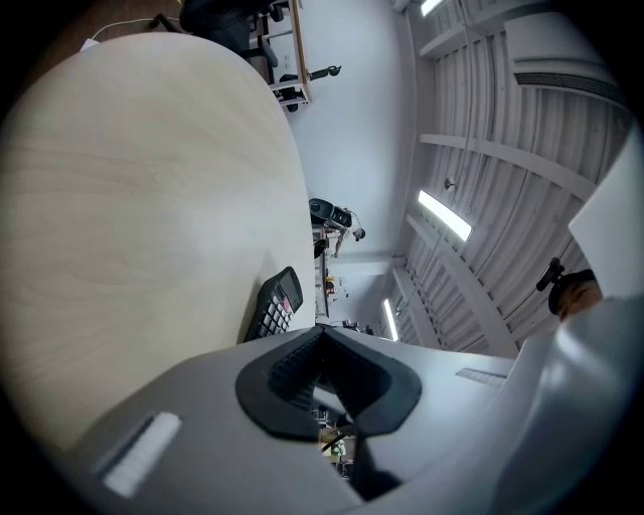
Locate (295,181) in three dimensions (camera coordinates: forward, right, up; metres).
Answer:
(0.503, -0.091, 0.258)

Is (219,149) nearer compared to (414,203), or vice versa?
(219,149)

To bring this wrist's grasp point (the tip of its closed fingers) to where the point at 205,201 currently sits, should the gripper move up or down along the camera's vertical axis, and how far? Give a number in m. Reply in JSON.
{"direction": "up", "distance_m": 0.104}

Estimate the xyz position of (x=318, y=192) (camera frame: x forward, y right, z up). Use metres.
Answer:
(3.090, -0.056, 1.317)

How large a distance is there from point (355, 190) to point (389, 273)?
8.970 feet

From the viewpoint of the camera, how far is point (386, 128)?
7.245ft

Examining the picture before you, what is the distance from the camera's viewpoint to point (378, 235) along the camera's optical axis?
378.8 centimetres

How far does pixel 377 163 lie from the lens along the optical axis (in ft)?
8.714

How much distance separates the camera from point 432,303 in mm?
2834

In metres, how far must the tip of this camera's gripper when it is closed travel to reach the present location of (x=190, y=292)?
0.118

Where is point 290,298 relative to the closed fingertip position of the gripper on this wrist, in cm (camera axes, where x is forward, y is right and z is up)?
(16.2, -6.5, -2.8)

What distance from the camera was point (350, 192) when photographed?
10.090ft

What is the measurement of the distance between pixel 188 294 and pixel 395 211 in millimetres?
3871

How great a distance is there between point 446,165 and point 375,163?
134.1cm

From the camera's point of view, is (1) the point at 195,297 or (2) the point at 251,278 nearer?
(1) the point at 195,297

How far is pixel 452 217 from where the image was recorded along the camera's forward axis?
5.014 ft

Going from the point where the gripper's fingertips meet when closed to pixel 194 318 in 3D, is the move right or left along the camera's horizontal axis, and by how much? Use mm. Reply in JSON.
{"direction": "left", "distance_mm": 114}

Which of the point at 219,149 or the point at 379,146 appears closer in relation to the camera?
the point at 219,149

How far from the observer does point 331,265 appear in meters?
4.163

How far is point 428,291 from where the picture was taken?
3.012 metres

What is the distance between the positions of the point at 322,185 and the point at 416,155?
6.659 ft

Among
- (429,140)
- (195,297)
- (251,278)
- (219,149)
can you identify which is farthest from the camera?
(429,140)

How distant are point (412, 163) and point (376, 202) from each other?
3.683 ft

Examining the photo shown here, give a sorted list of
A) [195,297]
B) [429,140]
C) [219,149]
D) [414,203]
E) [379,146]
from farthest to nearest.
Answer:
[414,203], [379,146], [429,140], [219,149], [195,297]

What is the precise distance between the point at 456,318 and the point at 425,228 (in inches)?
72.32

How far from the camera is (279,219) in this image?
335mm

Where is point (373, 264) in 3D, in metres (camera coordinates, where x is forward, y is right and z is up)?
(4.155, 1.493, -0.276)
